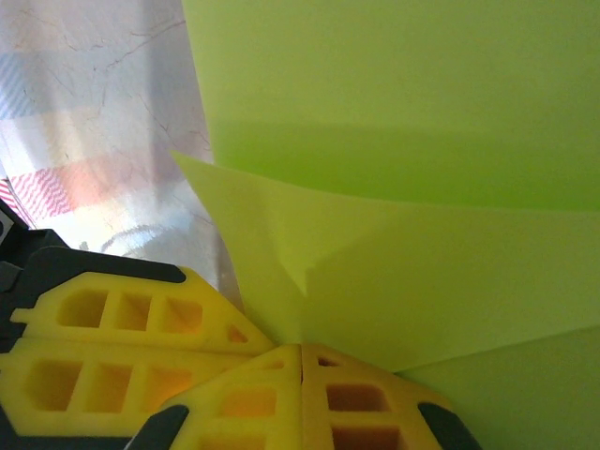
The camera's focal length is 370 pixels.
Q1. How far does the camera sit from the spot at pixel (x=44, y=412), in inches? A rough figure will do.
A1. It's about 3 inches away.

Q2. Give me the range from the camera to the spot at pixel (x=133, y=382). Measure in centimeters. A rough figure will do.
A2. 8 centimeters.

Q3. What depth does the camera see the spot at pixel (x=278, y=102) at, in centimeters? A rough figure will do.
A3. 7 centimeters from the camera.

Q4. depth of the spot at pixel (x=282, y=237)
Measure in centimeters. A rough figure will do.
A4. It's 8 centimeters away.

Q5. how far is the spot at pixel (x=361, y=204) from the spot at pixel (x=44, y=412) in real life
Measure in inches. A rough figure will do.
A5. About 3 inches.

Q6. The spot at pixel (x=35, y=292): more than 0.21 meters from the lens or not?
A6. no

